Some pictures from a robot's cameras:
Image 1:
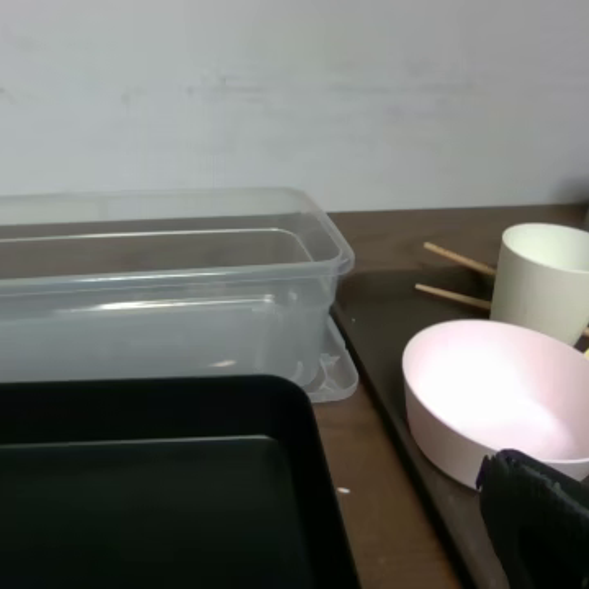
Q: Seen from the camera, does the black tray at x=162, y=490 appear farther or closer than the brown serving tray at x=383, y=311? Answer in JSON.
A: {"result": "closer"}
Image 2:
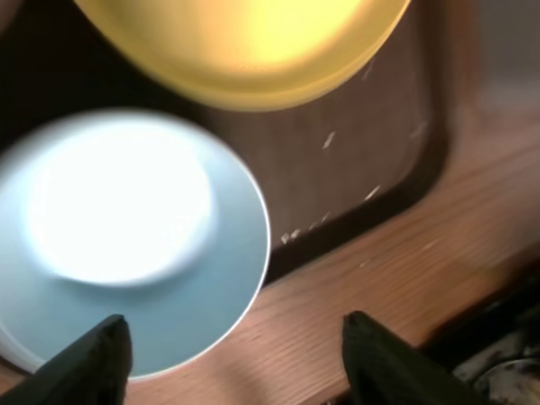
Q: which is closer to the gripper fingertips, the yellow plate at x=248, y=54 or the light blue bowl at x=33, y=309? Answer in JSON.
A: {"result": "light blue bowl"}
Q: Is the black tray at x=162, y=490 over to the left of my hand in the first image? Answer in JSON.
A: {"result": true}
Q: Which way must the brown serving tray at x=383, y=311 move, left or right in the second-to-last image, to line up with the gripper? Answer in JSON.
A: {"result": "left"}
